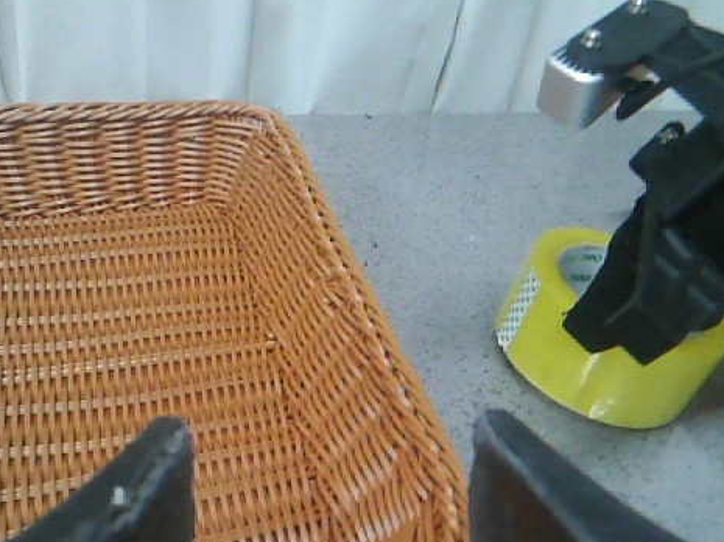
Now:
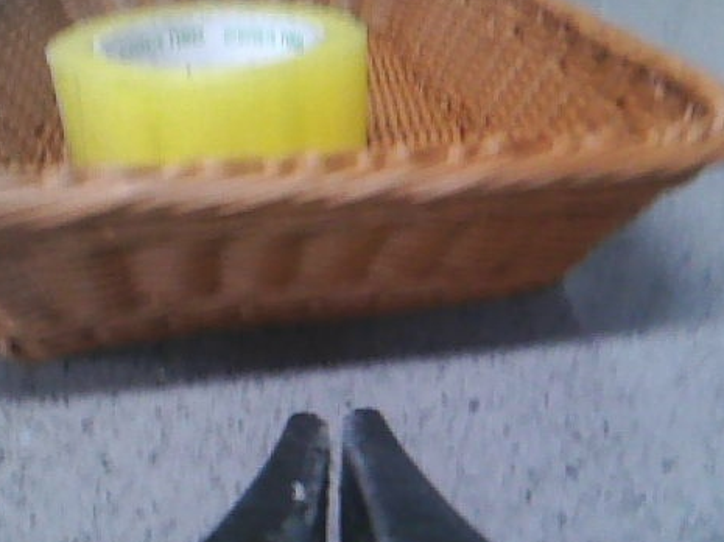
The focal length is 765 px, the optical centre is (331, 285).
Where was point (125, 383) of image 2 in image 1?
out of view
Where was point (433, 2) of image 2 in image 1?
[270, 206]
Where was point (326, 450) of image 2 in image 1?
on the gripper
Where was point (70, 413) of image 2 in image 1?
out of view
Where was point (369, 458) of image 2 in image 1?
on the gripper
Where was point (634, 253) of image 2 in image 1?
hidden
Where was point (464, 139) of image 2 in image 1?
[284, 382]
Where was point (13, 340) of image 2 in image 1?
out of view
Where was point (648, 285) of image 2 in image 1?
out of view
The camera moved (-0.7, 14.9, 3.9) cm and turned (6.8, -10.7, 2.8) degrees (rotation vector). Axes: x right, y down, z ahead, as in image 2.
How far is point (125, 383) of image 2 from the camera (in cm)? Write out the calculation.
Same point in image 1: out of view, so can't triangulate
Depth by eye: about 20.6 cm
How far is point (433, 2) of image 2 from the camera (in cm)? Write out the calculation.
Same point in image 1: (270, 206)
Lens distortion: small
Corrected for the turn = (270, 206) rotated by (-6.8, 10.7, -2.8) degrees = (412, 297)
Parallax in y = 297 - 2 = 295 px
Pixels from centre = 297 - 285 = 12 px
Depth = (focal length * move down - pixels from centre * move ahead) / parallax = (765 * 14.9 - 12 * 3.9) / 295 = (11398.5 - 46.8) / 295 = 11351.7 / 295 = 38.5 cm
